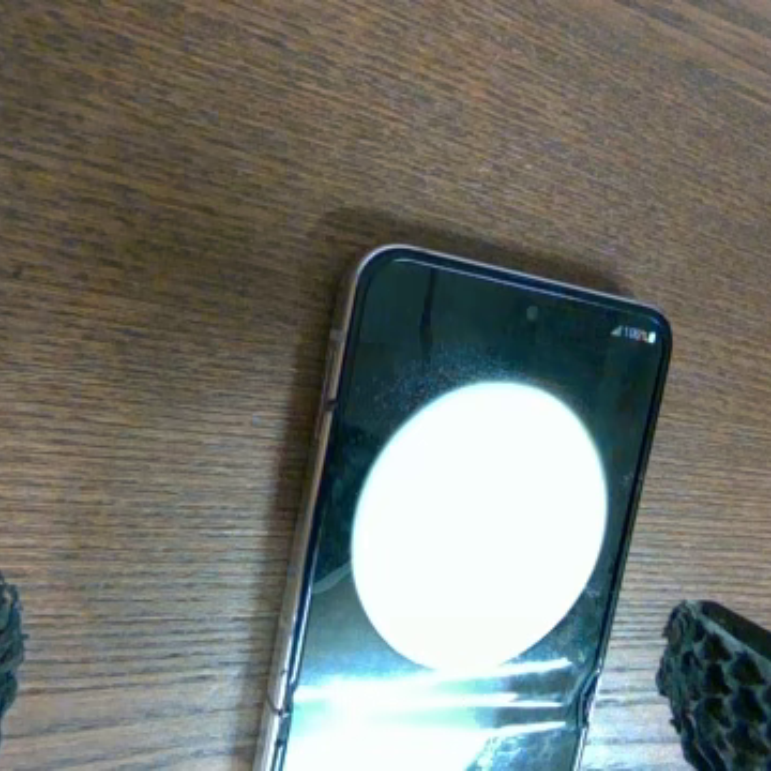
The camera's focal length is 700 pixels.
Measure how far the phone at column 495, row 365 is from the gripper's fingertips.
2.2 inches.
